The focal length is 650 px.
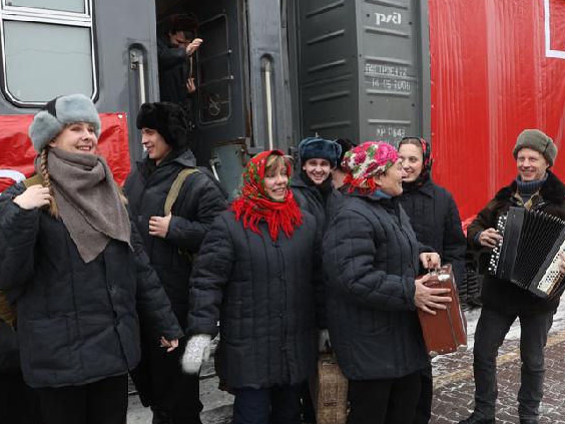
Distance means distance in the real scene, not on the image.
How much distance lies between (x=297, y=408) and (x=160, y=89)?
105 inches

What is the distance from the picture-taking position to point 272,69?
4.78 meters

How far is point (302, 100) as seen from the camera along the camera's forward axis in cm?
576

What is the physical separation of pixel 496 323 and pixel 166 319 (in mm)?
1957

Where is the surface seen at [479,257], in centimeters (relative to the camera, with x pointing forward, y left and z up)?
(403, -121, -28)

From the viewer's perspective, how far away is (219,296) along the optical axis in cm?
275

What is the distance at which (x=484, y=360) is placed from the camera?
3.71m

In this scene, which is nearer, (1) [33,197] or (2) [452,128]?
(1) [33,197]

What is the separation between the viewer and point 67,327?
234 cm

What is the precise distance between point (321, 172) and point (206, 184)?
2.18 feet

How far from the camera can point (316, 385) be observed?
9.83ft

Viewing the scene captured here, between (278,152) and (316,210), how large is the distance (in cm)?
56

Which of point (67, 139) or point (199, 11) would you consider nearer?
point (67, 139)

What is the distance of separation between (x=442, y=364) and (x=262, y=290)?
8.86ft

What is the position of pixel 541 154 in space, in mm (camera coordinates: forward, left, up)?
(3511, -1379, 302)

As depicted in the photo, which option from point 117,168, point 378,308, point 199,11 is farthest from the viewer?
point 199,11

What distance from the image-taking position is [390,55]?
5.48 m

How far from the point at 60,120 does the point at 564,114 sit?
6.54 m

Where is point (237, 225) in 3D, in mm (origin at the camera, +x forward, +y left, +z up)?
(2825, 193, -57)

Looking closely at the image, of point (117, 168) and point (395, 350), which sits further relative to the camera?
point (117, 168)

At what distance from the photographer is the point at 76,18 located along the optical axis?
154 inches

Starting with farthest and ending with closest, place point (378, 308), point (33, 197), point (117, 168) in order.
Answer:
point (117, 168)
point (378, 308)
point (33, 197)

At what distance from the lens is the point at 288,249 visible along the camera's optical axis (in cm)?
285
